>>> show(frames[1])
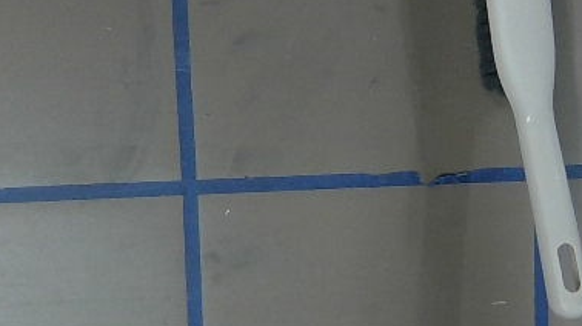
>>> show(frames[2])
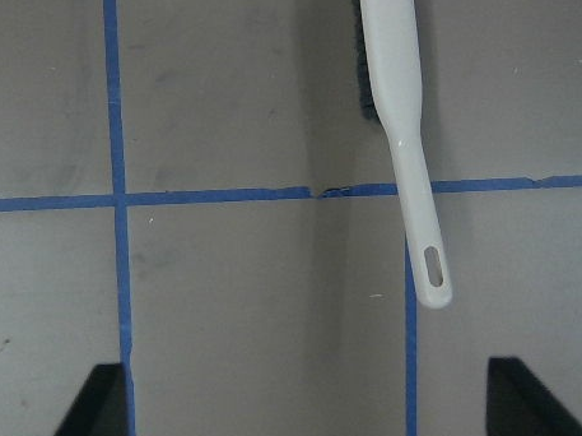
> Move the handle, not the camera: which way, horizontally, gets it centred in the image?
Left
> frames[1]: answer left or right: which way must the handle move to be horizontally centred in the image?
Left
